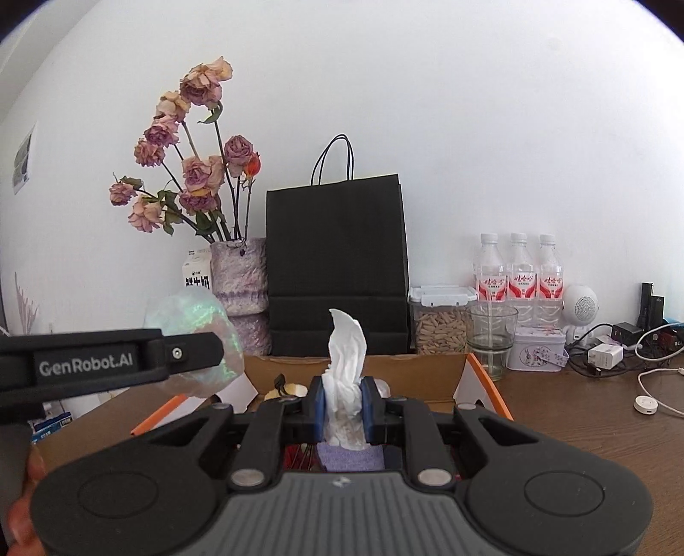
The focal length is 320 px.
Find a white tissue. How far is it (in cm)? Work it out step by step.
Pixel: (347, 340)
Opposite edges: (322, 380), (359, 379)
Span in pixels = sqrt((359 - 322)**2 + (380 - 379)**2) = 37 px
True span ~ 1.7 cm
Distance = focal length * true span / span in pixels = 320 * 1.7 / 37 = 14.7 cm
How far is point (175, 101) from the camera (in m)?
0.44
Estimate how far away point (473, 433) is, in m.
0.07
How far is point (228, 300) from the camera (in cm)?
59.7
